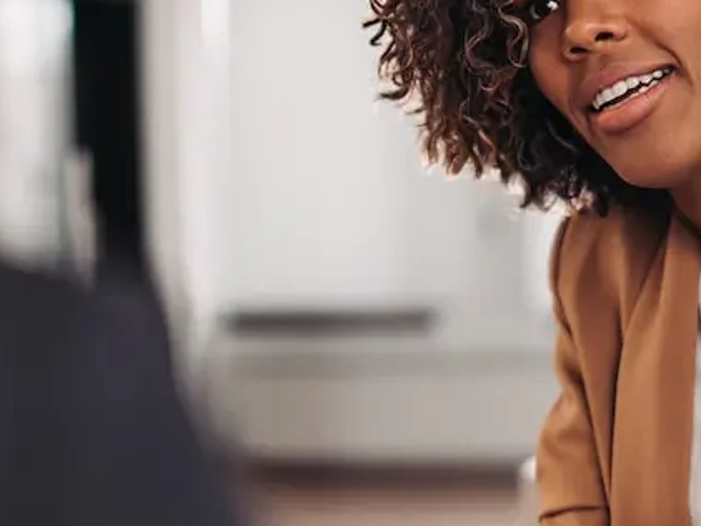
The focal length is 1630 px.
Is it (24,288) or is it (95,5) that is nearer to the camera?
(24,288)

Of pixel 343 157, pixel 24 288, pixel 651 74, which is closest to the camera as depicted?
pixel 24 288

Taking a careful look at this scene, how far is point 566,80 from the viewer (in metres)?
1.07

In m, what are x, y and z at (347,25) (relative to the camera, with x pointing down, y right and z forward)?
(-0.54, -0.01, 3.71)

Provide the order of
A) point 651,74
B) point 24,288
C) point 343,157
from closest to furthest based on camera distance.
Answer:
point 24,288
point 651,74
point 343,157

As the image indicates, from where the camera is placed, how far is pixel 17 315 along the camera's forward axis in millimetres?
279

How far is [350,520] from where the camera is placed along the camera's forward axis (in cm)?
367

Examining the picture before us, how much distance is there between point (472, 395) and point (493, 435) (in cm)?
12

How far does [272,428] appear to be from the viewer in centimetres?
427

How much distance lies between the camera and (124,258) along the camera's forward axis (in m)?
0.32

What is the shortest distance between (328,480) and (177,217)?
2.55 feet

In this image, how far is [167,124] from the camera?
410 centimetres

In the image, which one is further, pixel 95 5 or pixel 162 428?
pixel 95 5

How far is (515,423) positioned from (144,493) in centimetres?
384

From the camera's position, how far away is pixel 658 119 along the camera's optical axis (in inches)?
41.1

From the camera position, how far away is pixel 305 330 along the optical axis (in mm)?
4137

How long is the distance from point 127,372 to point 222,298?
12.3 feet

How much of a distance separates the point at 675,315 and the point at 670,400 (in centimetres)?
6

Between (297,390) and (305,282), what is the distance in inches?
12.2

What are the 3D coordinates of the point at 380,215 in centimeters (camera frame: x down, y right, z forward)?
(-12, 8, 409)

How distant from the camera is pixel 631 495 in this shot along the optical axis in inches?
41.8

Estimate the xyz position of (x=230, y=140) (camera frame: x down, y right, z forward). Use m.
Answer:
(-0.29, -0.29, 3.91)
